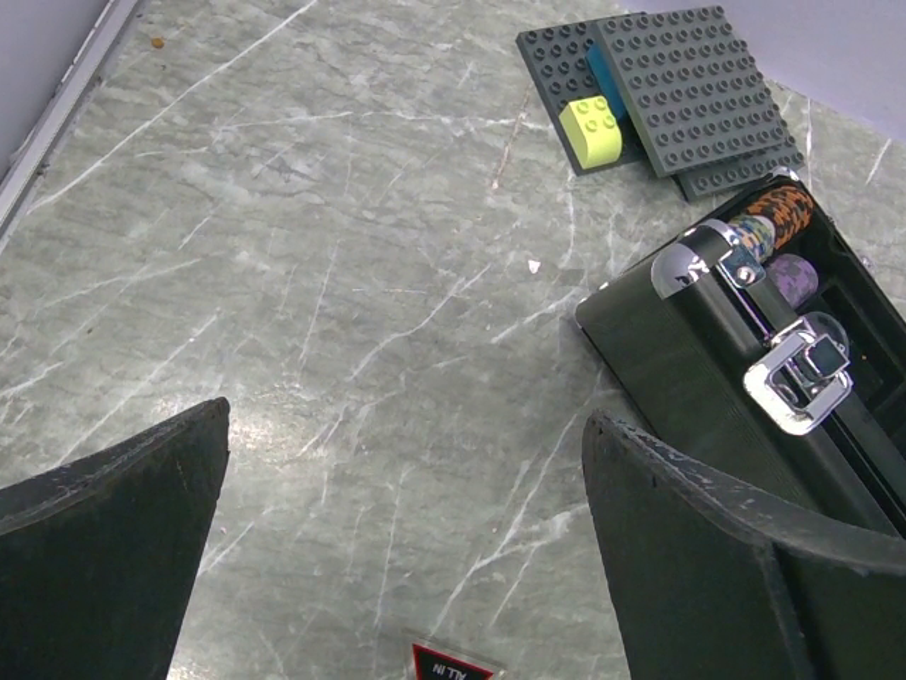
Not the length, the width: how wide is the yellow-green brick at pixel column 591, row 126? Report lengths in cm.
I'd estimate 3.7 cm.
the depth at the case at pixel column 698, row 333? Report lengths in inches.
I'd say 8.6 in.
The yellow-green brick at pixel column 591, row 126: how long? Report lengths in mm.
I'd put the yellow-green brick at pixel column 591, row 126 at 52 mm.
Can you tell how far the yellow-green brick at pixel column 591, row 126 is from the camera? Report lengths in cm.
I'd estimate 45.6 cm.
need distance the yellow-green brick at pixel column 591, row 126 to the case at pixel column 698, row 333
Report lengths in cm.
I'd say 28.7 cm.
